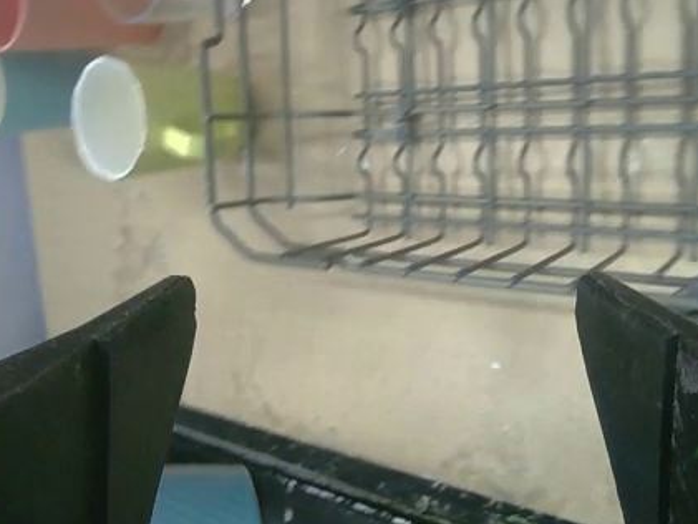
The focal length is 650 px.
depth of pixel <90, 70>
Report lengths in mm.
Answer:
I'd say 452 mm.
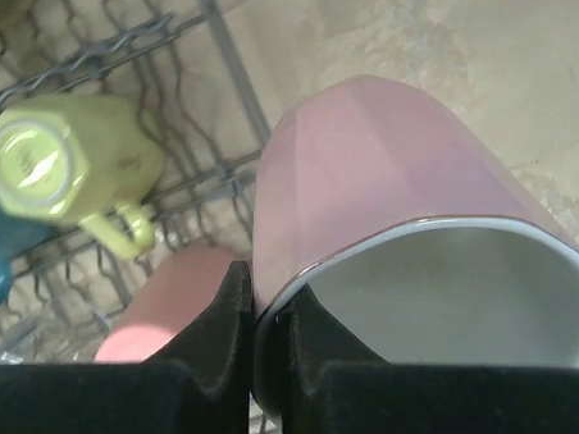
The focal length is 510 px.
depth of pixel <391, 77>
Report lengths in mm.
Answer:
I'd say 360 mm.
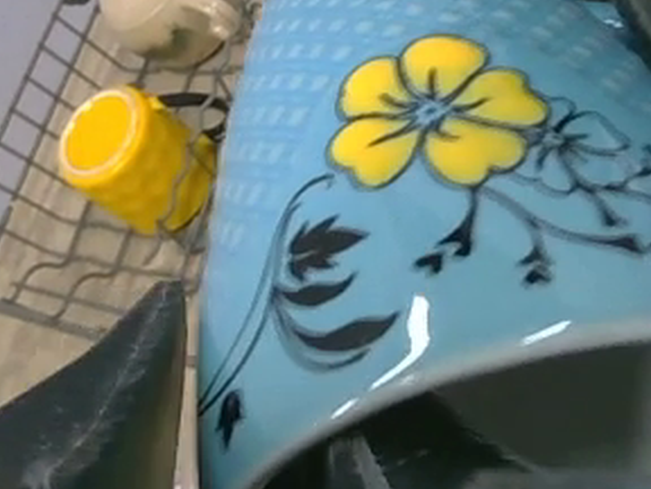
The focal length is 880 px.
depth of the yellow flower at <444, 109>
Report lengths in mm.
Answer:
I'd say 113 mm.
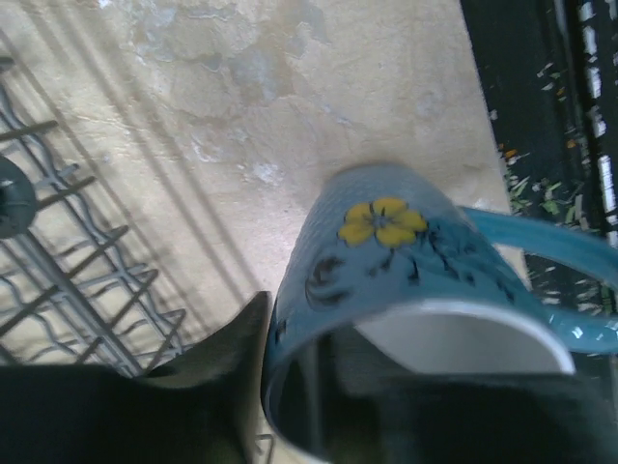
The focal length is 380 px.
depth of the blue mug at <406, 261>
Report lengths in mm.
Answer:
I'd say 91 mm.
